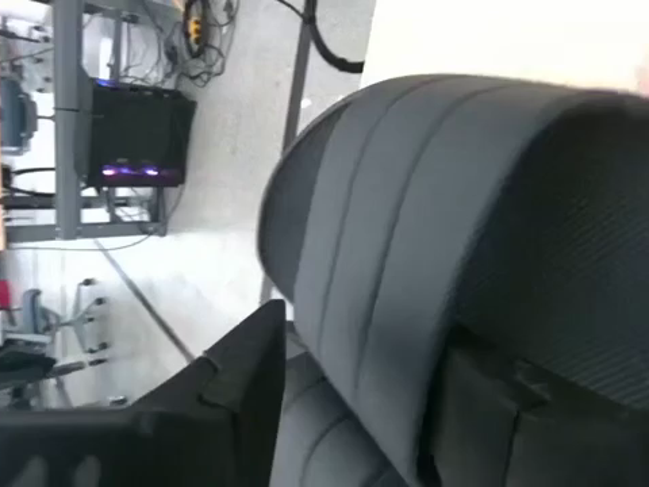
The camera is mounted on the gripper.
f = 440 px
[INFO] pixel 84,114 vs pixel 315,65 farther: pixel 84,114
[INFO] pixel 315,65 ↔ pixel 583,379 distance: 149 centimeters
[INFO] pixel 567,342 camera depth: 10 centimeters
[INFO] distance pixel 84,114 to pixel 567,342: 216 centimeters
